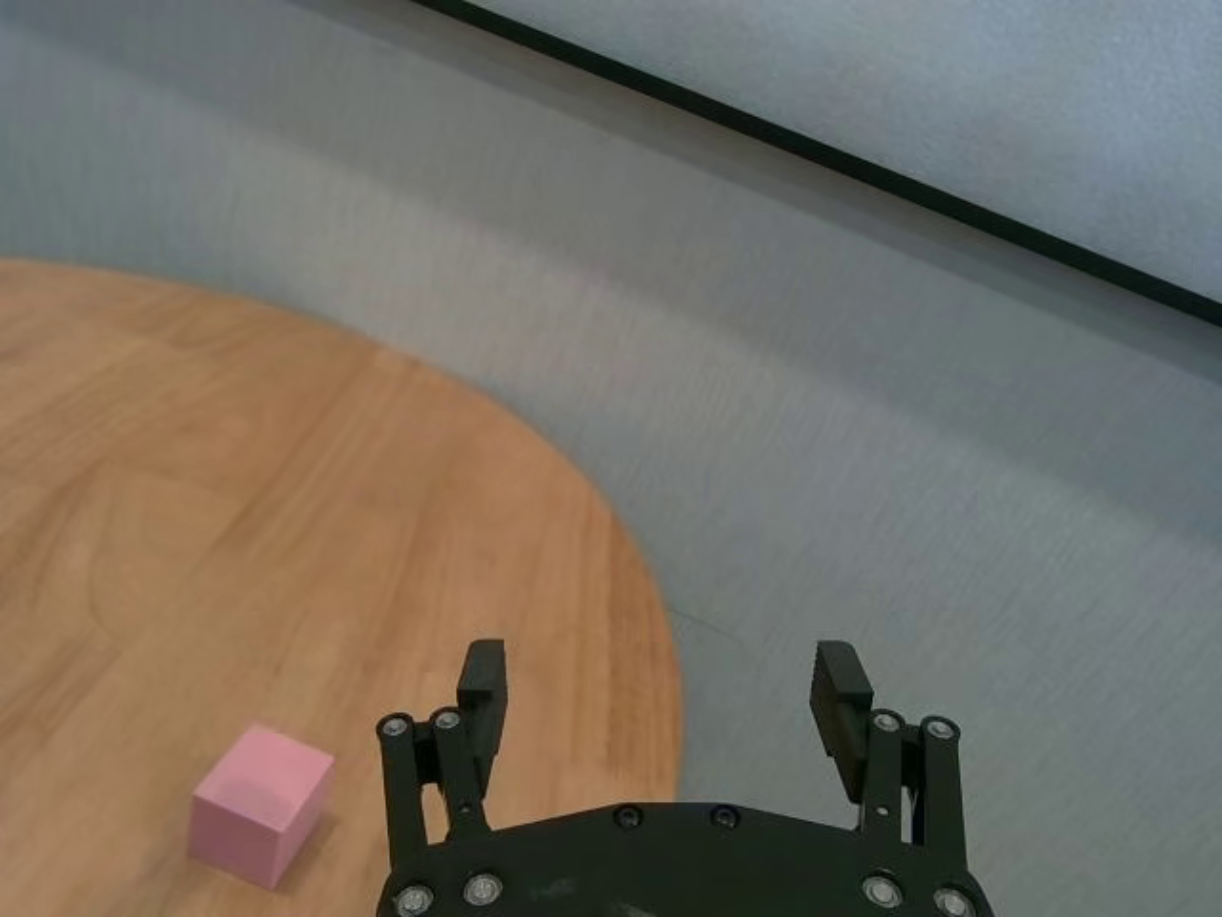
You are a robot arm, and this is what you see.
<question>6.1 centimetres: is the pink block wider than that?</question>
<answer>Nope.</answer>
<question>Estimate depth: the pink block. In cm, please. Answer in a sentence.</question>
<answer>It's 22.4 centimetres away.</answer>
